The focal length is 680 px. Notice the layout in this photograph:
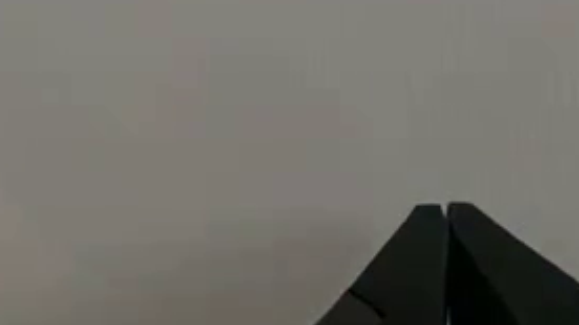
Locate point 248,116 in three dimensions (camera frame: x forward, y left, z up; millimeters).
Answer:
(141, 8, 10)

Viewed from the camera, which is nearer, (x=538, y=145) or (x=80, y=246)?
(x=538, y=145)

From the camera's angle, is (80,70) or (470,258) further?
(80,70)

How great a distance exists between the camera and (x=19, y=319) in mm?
156

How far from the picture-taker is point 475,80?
126mm

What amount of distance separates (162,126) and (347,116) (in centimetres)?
4.0

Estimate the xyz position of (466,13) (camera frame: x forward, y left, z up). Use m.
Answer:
(0.127, -0.034, 0.029)

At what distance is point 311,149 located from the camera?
0.446 feet

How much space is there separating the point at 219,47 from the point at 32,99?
4.6 centimetres

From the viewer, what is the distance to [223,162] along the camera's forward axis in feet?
0.469

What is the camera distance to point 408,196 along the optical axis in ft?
0.422

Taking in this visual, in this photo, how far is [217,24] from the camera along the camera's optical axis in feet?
0.476

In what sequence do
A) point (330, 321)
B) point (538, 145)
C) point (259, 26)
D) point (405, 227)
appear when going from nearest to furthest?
point (330, 321) → point (405, 227) → point (538, 145) → point (259, 26)

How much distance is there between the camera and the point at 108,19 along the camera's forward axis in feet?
0.504

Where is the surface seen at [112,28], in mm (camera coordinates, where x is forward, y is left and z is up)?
(153, 38, 29)

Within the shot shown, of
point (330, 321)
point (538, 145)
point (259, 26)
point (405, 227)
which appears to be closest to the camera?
point (330, 321)

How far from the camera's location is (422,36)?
0.130 metres

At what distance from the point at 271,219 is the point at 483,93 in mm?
49

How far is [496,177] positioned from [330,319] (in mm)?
65

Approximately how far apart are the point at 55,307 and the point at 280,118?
0.063 m

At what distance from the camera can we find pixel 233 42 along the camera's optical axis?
14.3 cm

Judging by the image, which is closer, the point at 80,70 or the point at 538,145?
the point at 538,145
